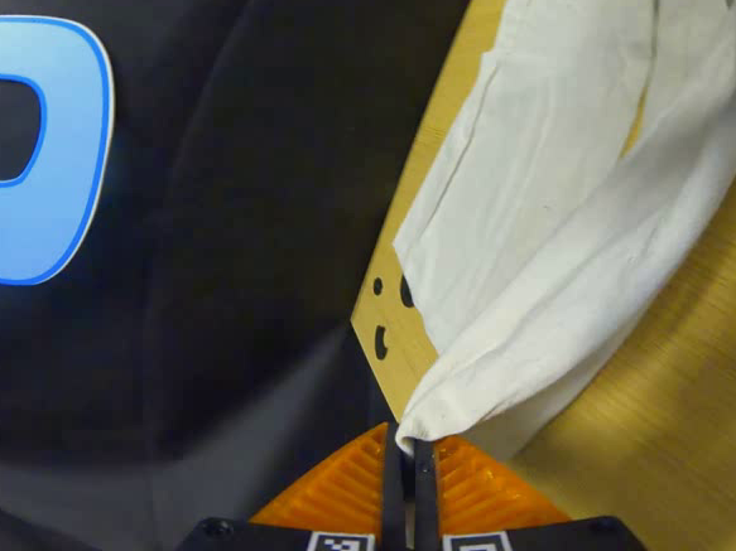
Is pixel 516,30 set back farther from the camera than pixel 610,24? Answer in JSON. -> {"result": true}
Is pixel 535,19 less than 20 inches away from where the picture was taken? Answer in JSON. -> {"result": true}
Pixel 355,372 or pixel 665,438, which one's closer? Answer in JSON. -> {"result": "pixel 665,438"}
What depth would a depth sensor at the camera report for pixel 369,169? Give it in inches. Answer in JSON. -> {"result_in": 18.3}
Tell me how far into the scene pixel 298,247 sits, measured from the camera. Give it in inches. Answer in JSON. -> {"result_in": 18.5}
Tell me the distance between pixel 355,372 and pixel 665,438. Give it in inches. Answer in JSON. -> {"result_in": 18.9}
